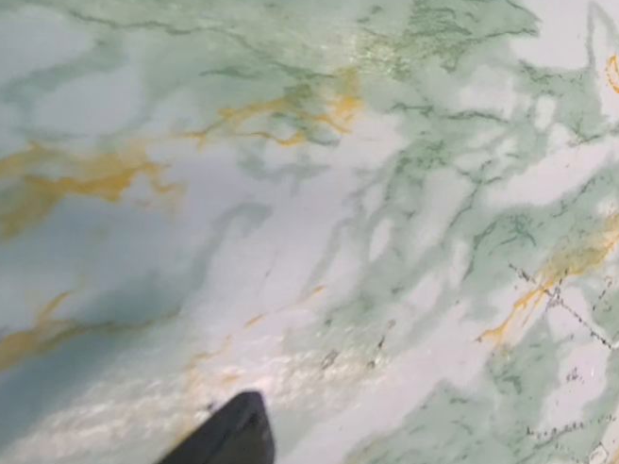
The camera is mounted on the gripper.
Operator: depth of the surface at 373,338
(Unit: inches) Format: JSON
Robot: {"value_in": 6.0}
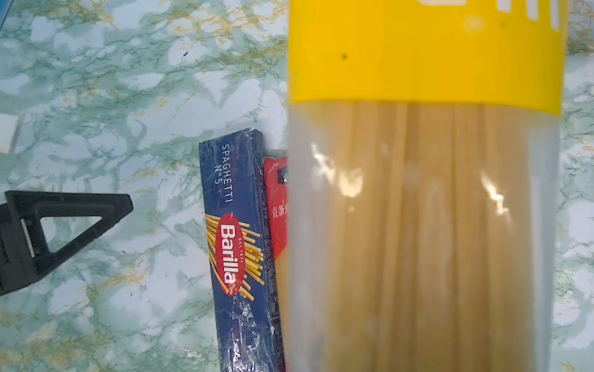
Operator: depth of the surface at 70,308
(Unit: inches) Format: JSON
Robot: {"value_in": 23.8}
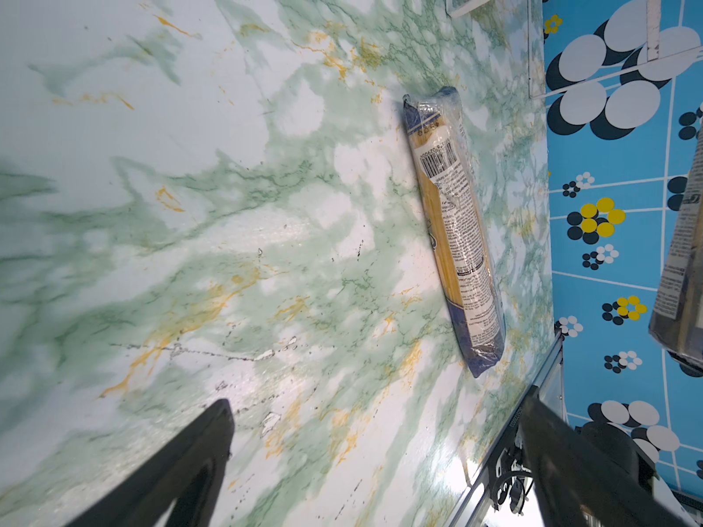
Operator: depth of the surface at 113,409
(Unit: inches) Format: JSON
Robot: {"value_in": 5.1}
